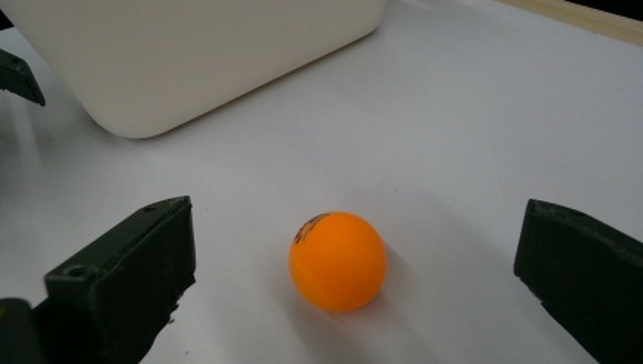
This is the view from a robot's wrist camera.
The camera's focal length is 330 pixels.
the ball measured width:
4 cm
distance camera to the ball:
12 cm
